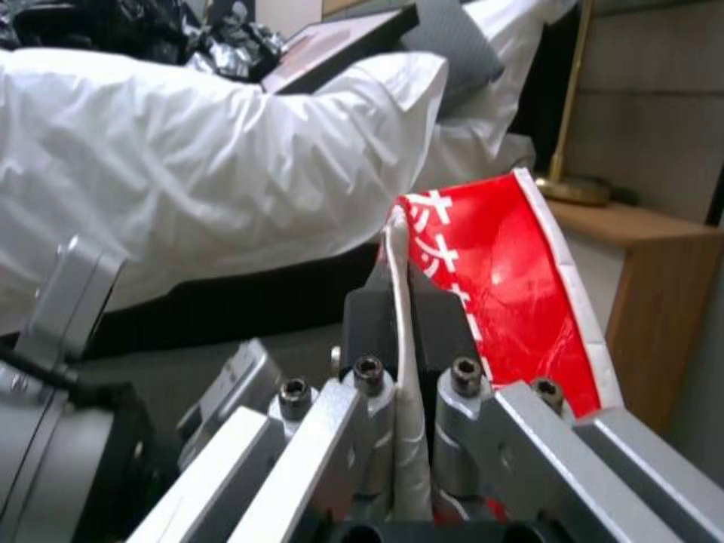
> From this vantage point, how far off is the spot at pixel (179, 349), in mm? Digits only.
702
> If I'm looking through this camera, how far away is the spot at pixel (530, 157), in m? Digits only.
0.979
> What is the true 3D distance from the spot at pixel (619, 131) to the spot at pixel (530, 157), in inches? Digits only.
7.9
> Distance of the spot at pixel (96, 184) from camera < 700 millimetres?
Yep
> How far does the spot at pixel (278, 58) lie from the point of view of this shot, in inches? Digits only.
48.3
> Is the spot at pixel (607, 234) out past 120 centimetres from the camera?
Nope
